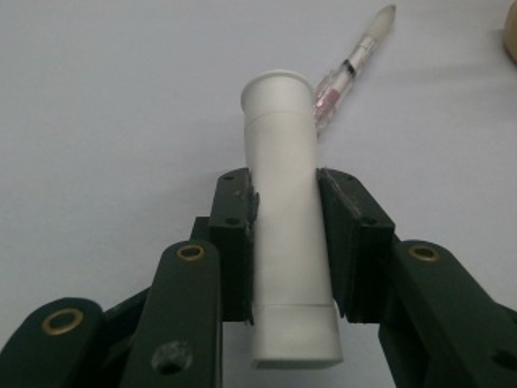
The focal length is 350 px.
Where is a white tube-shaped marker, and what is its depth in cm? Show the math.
Pixel: (286, 201)
Edge pixels: (282, 71), (297, 362)
Span in the image = √((297 - 282)² + (362 - 71)²) = 291 px
Actual span ≈ 7.7 cm
Depth = focal length × actual span / span in the image = 350 × 7.7 / 291 = 9.3 cm
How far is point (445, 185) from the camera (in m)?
0.15
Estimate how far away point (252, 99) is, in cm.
10.3
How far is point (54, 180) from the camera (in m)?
0.14
